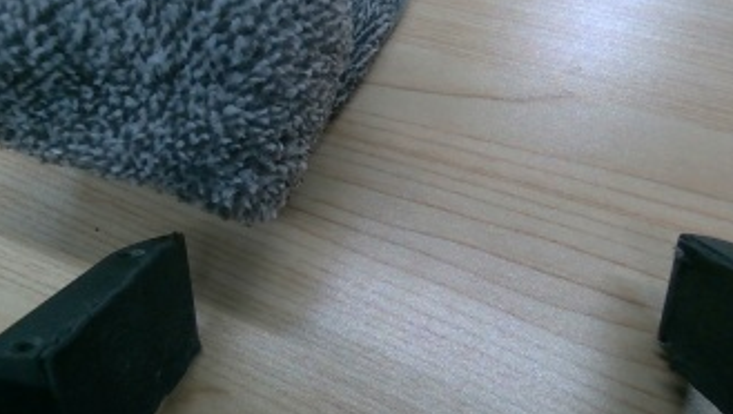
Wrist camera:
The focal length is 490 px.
Give the depth of point (266, 81) relative to the camera.
[a] 39 mm
[b] 73 mm
b
Seen from the camera, which is farther off, point (544, 96) or point (250, 288)?
[a] point (544, 96)
[b] point (250, 288)
a
In this picture, how far from the camera is point (406, 16)?
[a] 37 mm
[b] 140 mm
[c] 90 mm
[d] 58 mm
b
Note to self: check how much farther point (504, 350) is from the camera than point (137, 58).
[a] 23 mm
[b] 38 mm
a
I need the actual distance from point (250, 288) to point (446, 355), not the on-screen one.
[a] 43 mm
[b] 179 mm
[c] 88 mm
a
Could you estimate how far point (446, 355) is from the camera?
[a] 95 mm
[b] 191 mm
[c] 384 mm
a
how far away is point (406, 16) from point (504, 350)
[a] 167 mm
[b] 96 mm
b
